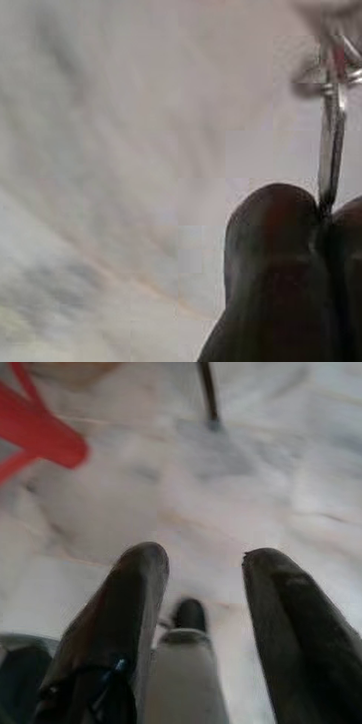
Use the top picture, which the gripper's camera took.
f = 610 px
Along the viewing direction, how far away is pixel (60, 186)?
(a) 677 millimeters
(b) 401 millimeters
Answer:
a
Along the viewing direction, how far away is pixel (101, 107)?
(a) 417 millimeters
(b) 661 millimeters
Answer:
b
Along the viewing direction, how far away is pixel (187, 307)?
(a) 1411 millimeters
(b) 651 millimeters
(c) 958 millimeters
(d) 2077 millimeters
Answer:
b
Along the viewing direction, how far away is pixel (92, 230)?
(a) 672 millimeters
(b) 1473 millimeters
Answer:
a
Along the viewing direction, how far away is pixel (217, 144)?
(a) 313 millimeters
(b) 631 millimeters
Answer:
b
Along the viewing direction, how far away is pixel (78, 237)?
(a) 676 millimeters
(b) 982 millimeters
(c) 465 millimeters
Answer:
a
